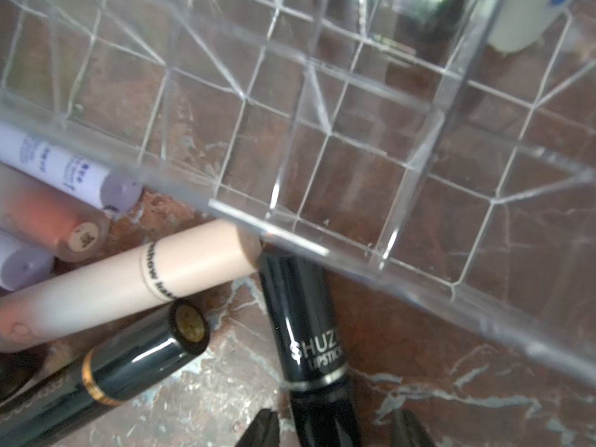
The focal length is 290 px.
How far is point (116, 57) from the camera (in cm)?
10.1
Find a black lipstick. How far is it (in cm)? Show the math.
Position in the image: (298, 298)
Edges: (283, 386), (346, 371)
Span in the image = sqrt((346 - 283)^2 + (386 - 371)^2) = 65 px
Actual span ≈ 2.0 cm
Depth = focal length * actual span / span in the image = 290 * 2.0 / 65 = 8.9 cm
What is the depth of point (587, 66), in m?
0.09
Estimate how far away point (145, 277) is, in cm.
8.8
